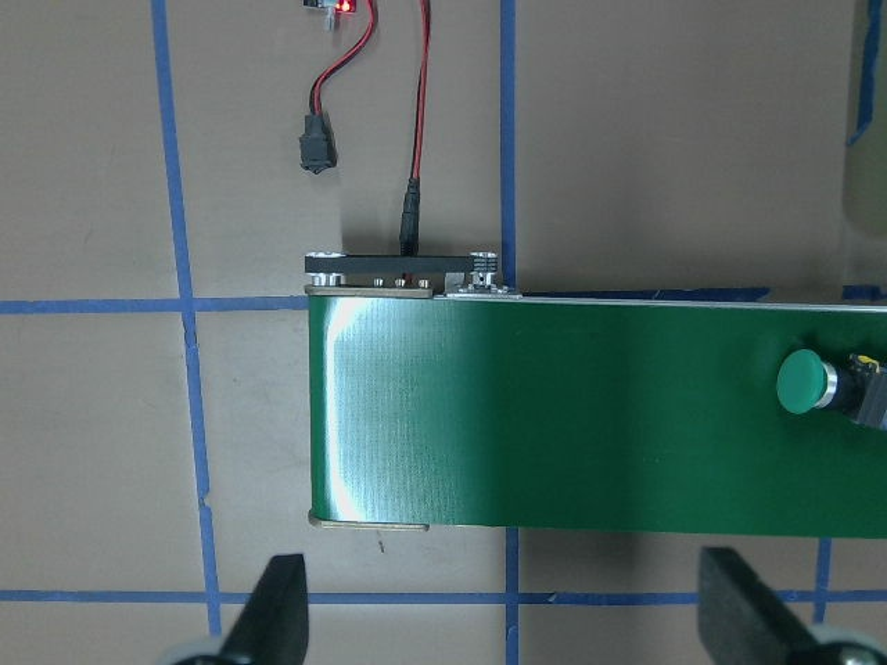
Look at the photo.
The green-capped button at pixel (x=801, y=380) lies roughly 301 millimeters from the fingertips.
